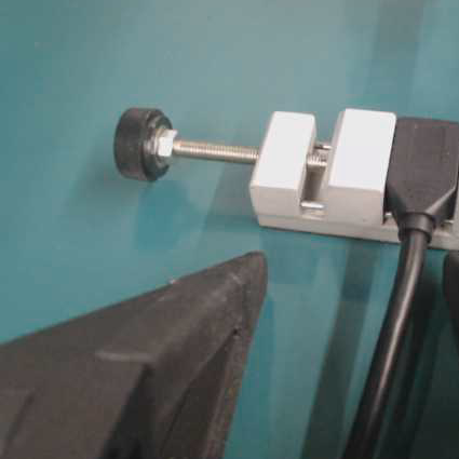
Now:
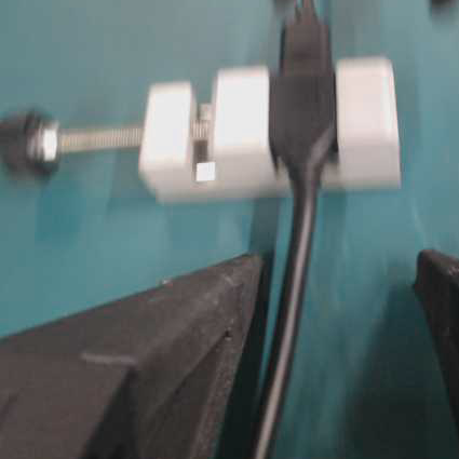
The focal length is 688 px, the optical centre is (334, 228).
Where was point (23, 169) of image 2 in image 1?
[133, 167]
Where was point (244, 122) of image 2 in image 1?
[364, 160]
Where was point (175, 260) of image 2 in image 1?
[265, 286]
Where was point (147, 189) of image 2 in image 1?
[248, 210]
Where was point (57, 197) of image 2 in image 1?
[159, 202]
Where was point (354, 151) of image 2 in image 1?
out of view
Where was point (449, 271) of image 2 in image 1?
on the gripper
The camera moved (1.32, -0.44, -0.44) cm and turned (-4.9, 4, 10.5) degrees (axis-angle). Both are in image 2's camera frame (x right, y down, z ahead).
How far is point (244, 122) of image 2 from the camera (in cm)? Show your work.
Match in image 1: (364, 160)
Lens distortion: small
With the camera's turn undone = (364, 160) rotated by (4.9, -4, -10.5) degrees = (298, 100)
Parallax in x = 298 - 244 = 54 px
Pixels from centre = 298 - 334 = -36 px
Depth = (focal length * move right - pixels from centre * move ahead) / parallax = (688 * 1.32 - (-36) * (-0.44)) / 54 = (908.16 - 15.84) / 54 = 892.32 / 54 = 16.5 cm
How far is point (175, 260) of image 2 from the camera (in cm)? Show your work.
Match in image 1: (265, 286)
Lens distortion: small
With the camera's turn undone = (265, 286) rotated by (4.9, -4, -10.5) degrees = (223, 244)
Parallax in x = 223 - 175 = 48 px
Pixels from centre = 223 - 334 = -111 px
Depth = (focal length * move right - pixels from centre * move ahead) / parallax = (688 * 1.32 - (-111) * (-0.44)) / 48 = (908.16 - 48.84) / 48 = 859.32 / 48 = 17.9 cm
